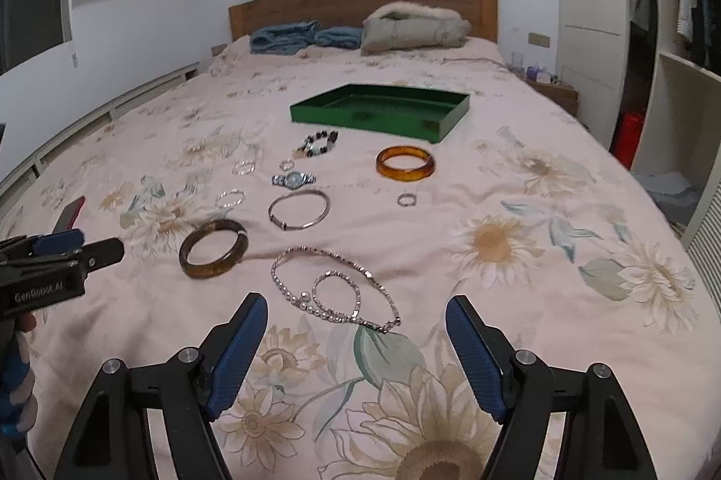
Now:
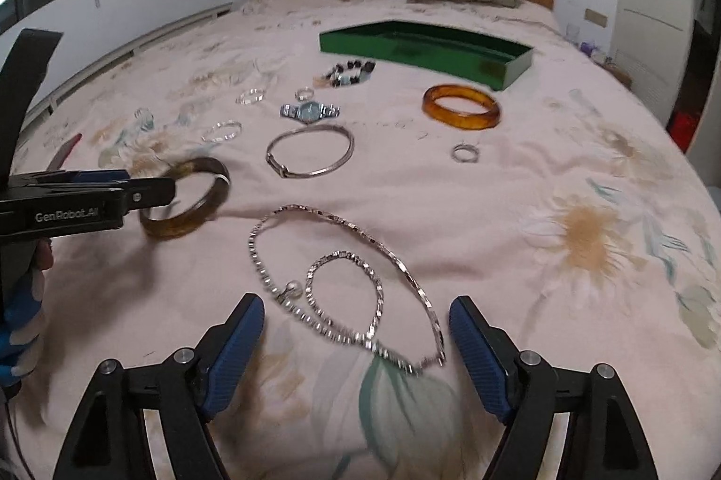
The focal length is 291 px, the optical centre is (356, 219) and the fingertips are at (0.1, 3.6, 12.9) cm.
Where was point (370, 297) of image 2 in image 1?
[352, 294]
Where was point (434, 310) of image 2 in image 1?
[390, 296]
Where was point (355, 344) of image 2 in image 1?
[347, 321]
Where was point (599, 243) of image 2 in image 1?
[505, 244]
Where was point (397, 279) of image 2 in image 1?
[366, 282]
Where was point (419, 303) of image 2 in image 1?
[381, 293]
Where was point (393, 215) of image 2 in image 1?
[360, 246]
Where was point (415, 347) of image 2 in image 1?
[382, 317]
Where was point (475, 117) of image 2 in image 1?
[415, 171]
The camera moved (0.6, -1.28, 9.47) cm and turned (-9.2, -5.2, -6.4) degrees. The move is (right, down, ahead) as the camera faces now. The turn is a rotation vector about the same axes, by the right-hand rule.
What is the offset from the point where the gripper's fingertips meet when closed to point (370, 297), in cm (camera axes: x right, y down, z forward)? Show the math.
Match in image 1: (352, 294)
Lens distortion: small
Corrected for the turn = (352, 294) rotated by (9.2, 5.2, 6.4) degrees = (373, 246)
Shift in y = 246 - 297 = -51 px
Pixels from centre = 246 - 219 = 27 px
Depth = (focal length × move down - pixels from centre × move ahead) / shift = (291 × (-1.28) - 27 × 9.47) / (-51) = (-372.48 - 255.69) / (-51) = -628.17 / (-51) = 12.3 cm
Right of the camera = (x - centre x) × depth / focal length = (370 - 356) × 12.3 / 291 = 0.6 cm
Down from the camera = (y - centre y) × depth / focal length = (297 - 219) × 12.3 / 291 = 3.3 cm
Offset = (right, down, depth) - fingertips = (0.6, 3.3, 12.3) - (0.1, 3.6, 12.9) = (0.5, -0.3, -0.6) cm
Between the fingers? yes
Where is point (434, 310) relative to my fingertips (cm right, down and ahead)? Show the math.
Match in image 1: (390, 296)
Lens distortion: small
Corrected for the turn = (390, 296) rotated by (9.2, 5.2, 6.4) degrees = (410, 253)
Shift in y = 253 - 310 = -57 px
Pixels from centre = 253 - 219 = 34 px
Depth = (focal length × move down - pixels from centre × move ahead) / shift = (291 × (-1.28) - 34 × 9.47) / (-57) = (-372.48 - 321.98) / (-57) = -694.46 / (-57) = 12.2 cm
Right of the camera ≈ 3.5 cm
Down from the camera ≈ 4.0 cm
Offset = (right, down, depth) - fingertips = (3.5, 4.0, 12.2) - (0.1, 3.6, 12.9) = (3.4, 0.4, -0.7) cm
Between the fingers? maybe
